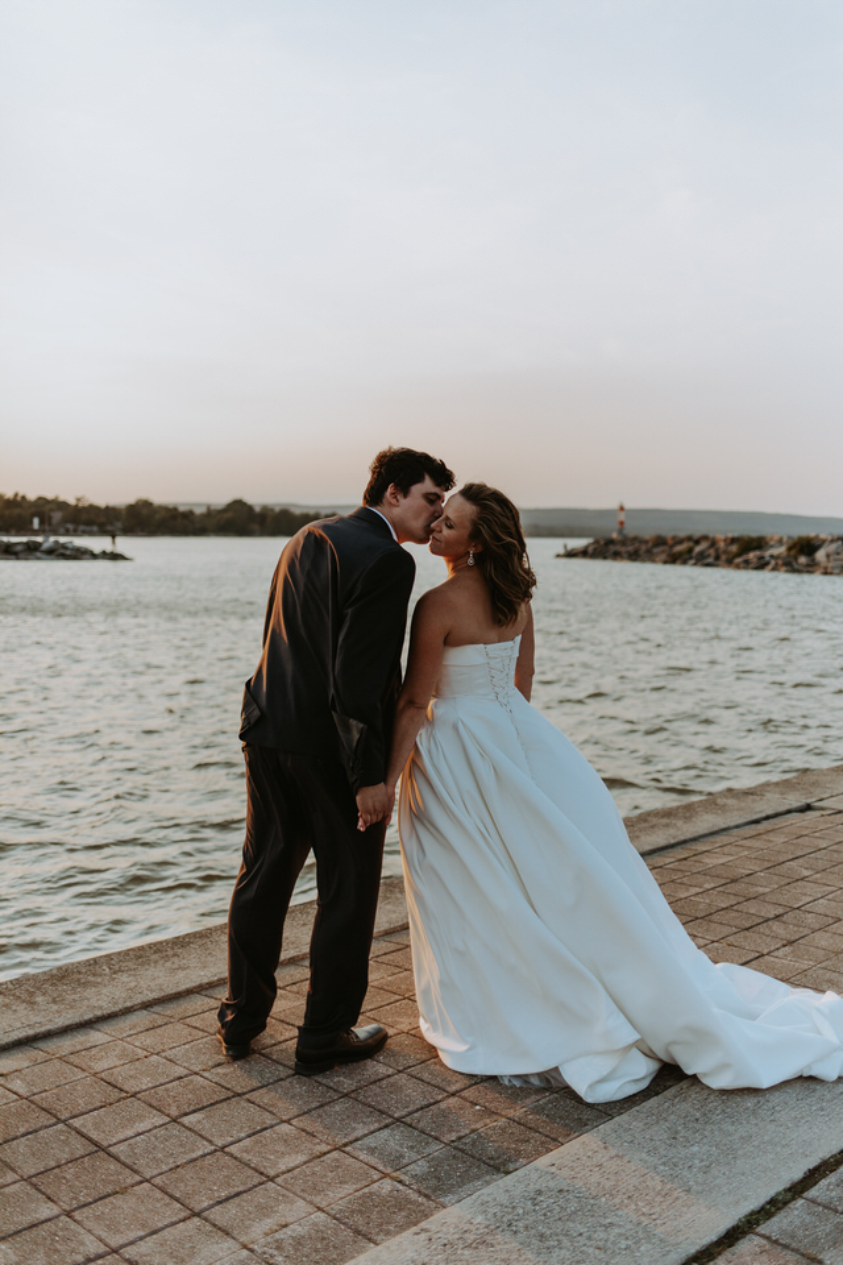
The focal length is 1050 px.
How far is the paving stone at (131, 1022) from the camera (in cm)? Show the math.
Opposite edges: (102, 1031), (163, 1013)
Real size ≈ 22.9 cm
Apparent size = sqrt((163 - 102)^2 + (1031 - 1013)^2) = 64 px
Depth = focal length * real size / apparent size = 1050 * 22.9 / 64 = 375.7 cm
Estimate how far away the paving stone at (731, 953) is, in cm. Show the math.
Opposite edges: (704, 946), (760, 956)
Real size ≈ 23.9 cm
Apparent size = sqrt((760 - 704)^2 + (956 - 946)^2) = 57 px
Depth = focal length * real size / apparent size = 1050 * 23.9 / 57 = 440.3 cm
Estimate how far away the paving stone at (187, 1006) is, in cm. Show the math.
Opposite edges: (149, 1010), (225, 988)
Real size ≈ 29.7 cm
Apparent size = sqrt((225 - 149)^2 + (1010 - 988)^2) = 79 px
Depth = focal length * real size / apparent size = 1050 * 29.7 / 79 = 394.7 cm
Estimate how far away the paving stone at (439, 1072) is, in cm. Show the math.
Opposite edges: (407, 1070), (479, 1080)
Real size ≈ 23.2 cm
Apparent size = sqrt((479 - 407)^2 + (1080 - 1070)^2) = 73 px
Depth = focal length * real size / apparent size = 1050 * 23.2 / 73 = 333.7 cm
